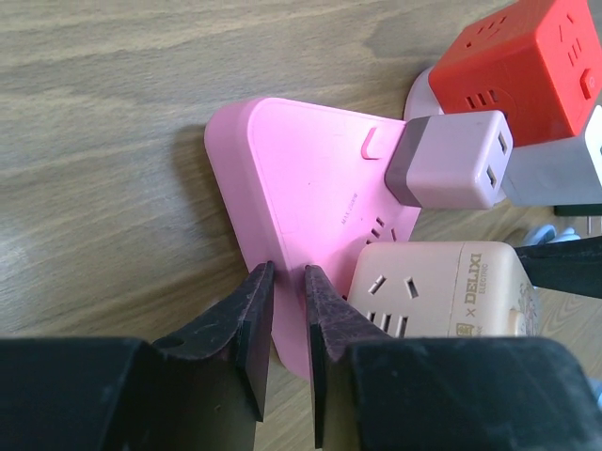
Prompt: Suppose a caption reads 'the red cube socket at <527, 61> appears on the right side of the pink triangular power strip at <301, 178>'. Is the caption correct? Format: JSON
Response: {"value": "yes"}

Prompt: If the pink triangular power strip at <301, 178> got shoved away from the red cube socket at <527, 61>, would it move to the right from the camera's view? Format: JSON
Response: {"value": "no"}

